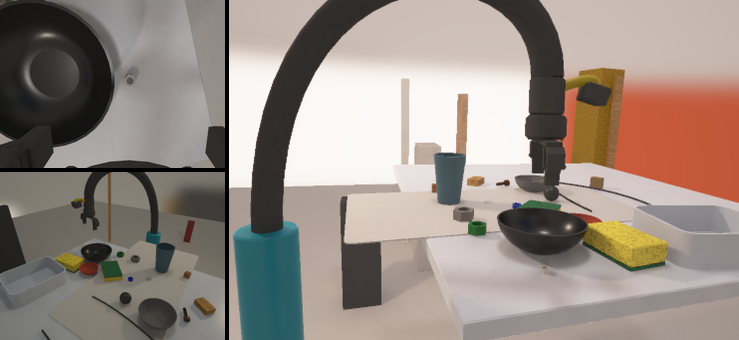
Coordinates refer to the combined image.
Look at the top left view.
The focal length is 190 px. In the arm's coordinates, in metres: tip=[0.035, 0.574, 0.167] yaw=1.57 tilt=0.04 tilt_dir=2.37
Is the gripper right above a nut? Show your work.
Nut: pixel (132, 83)
Where the gripper would land: (125, 87)
Gap right in the picture ≈ 0.009 m
Gap up in the picture ≈ 0.008 m
Picture right, in the arm's axes = (cos(yaw), sin(yaw)) = (cos(1.57), sin(1.57)) = (0.001, 1.000)
Picture up, in the arm's axes = (-sin(yaw), cos(yaw)) = (-1.000, 0.001)
Move = gap right · picture right + gap up · picture up = 0.009 · (0.001, 1.000) + 0.008 · (-1.000, 0.001) = (-0.008, 0.009) m
New position = tip + move = (0.035, 0.574) + (-0.008, 0.009) = (0.027, 0.583) m
Length of the move = √((-0.008)² + 0.009²) = 0.012 m
Lined up (within 0.02 m)? 0.012 < 0.02, so yes
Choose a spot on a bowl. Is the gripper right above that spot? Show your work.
Bowl: pixel (51, 72)
Where the gripper would land: (125, 87)
Gap right in the picture ≈ -0.090 m
Gap up in the picture ≈ 0.021 m
Picture right, in the arm's axes = (cos(yaw), sin(yaw)) = (cos(1.57), sin(1.57)) = (0.001, 1.000)
Picture up, in the arm's axes = (-sin(yaw), cos(yaw)) = (-1.000, 0.001)
Move = gap right · picture right + gap up · picture up = -0.090 · (0.001, 1.000) + 0.021 · (-1.000, 0.001) = (-0.021, -0.090) m
New position = tip + move = (0.035, 0.574) + (-0.021, -0.090) = (0.014, 0.484) m
Length of the move = √((-0.021)² + (-0.090)²) = 0.092 m
Lined up (within 0.02 m)? 0.092 ≥ 0.02, so no
